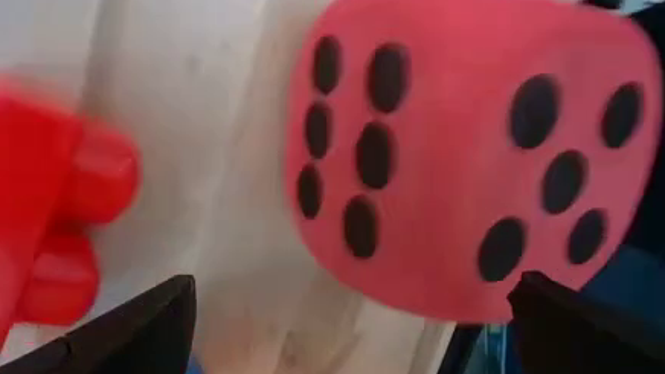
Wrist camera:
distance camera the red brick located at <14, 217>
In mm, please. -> around 107 millimetres
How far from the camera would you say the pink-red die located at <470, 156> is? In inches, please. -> around 4.2 inches
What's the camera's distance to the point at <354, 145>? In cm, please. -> around 12.8 centimetres
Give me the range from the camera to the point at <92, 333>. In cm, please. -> around 7.4 centimetres
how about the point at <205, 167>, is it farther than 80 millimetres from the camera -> yes
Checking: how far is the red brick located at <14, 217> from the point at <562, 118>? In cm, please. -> around 12.6 centimetres
